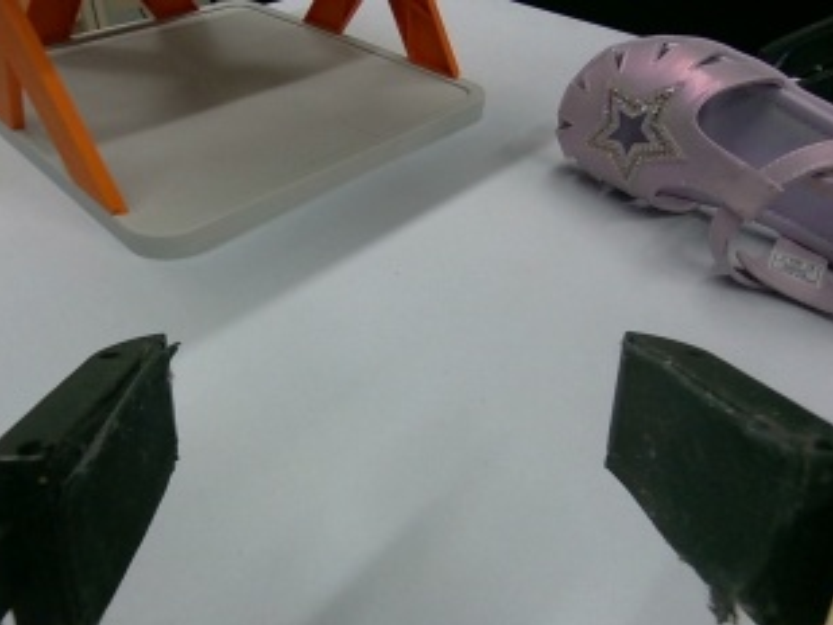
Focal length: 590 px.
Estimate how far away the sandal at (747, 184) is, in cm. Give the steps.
True size ≈ 8.1 cm
Endpoints: (714, 259), (793, 82)
Apparent size = √((793 − 714)² + (259 − 82)²) = 194 px
Distance from the camera = focal length × true size ÷ apparent size = 590 × 8.1 ÷ 194 = 24.6 cm
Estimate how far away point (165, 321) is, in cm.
22.2
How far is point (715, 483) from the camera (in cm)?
7.3
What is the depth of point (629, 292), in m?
0.248
